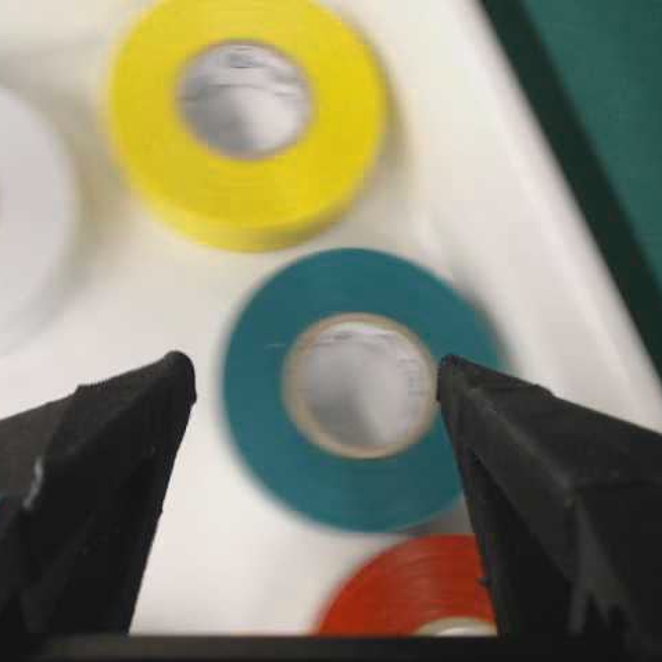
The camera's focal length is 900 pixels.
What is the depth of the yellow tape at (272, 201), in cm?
24.7
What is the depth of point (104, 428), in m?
0.11
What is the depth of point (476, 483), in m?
0.14
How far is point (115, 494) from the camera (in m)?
0.13
